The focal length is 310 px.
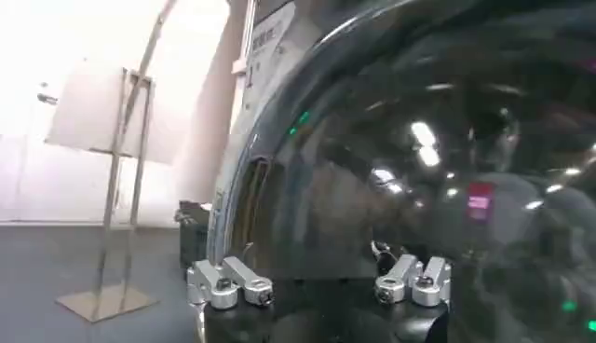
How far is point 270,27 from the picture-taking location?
1.422 feet

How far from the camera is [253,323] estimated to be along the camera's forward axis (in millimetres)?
120
